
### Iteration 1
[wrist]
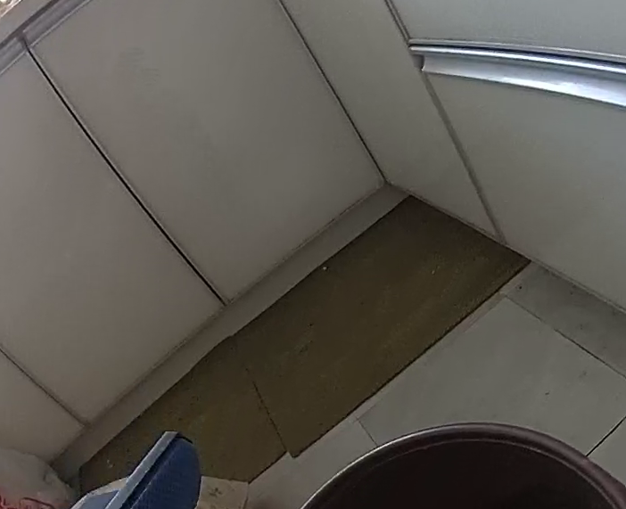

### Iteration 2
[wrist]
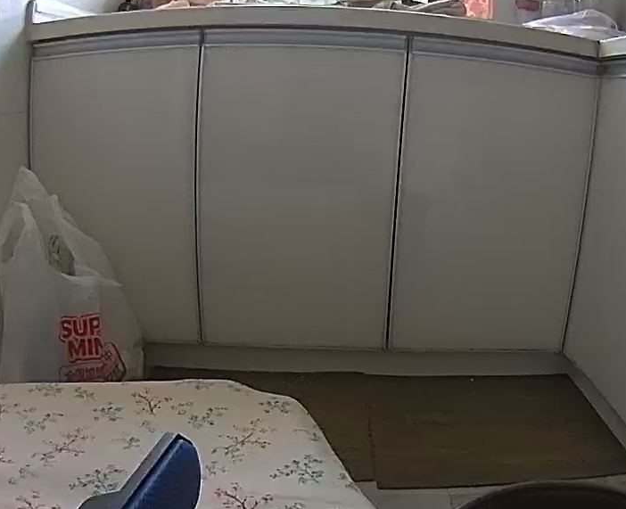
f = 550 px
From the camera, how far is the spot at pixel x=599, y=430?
about 962 mm
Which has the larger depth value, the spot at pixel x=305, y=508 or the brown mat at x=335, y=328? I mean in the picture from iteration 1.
the brown mat at x=335, y=328
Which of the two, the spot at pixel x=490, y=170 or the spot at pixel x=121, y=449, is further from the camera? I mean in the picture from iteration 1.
the spot at pixel x=121, y=449
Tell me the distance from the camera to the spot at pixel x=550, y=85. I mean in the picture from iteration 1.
about 424 mm
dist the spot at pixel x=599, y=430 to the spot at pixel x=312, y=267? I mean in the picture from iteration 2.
about 679 mm
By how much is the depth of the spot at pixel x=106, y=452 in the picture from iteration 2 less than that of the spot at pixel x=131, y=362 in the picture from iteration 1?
531 mm
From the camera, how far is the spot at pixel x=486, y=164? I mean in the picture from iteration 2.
about 1050 mm
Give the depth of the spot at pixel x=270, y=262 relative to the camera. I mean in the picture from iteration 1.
about 1088 mm
